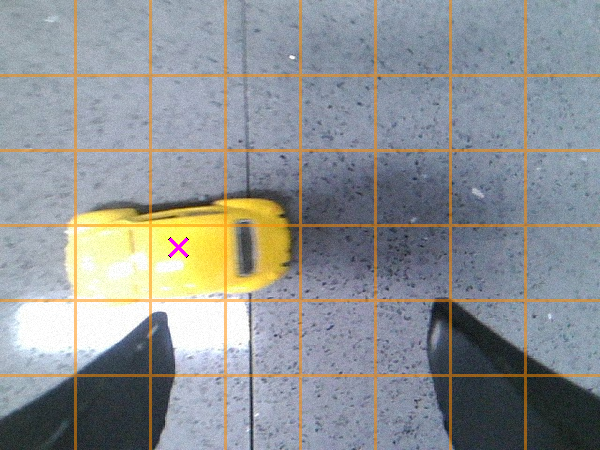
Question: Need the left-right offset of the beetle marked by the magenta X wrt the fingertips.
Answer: left by 55 mm

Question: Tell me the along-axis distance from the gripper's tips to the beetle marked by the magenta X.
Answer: 86 mm

